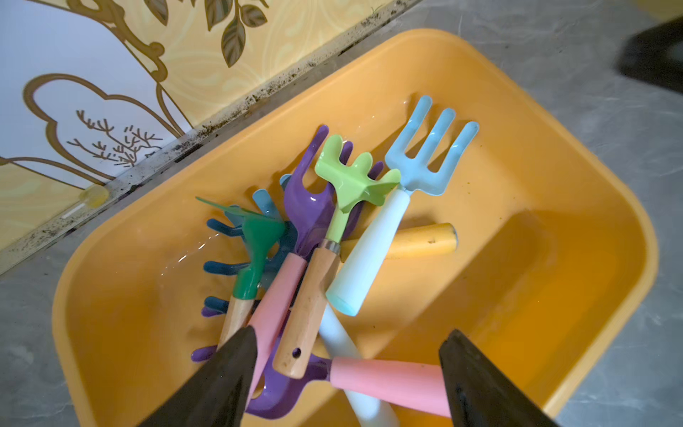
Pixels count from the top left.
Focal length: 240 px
Before approaching the storage box @ <535, 122>, how far must I move horizontally and vertically to be lined up?
Right by 0.154 metres, then up by 0.059 metres.

gripper pushed 0.039 metres where it points... still short of the dark blue rake @ <221, 268>?
Yes.

Teleop check — nudging the hand 0.27 metres forward, would it still be short of the storage box @ <535, 122>?
No.

Distance between end-effector fingertips and the yellow handle @ <417, 242>?
0.134 metres.

How far should you strafe to line up with the dark blue rake @ <221, 268>?
Left by 0.101 metres.

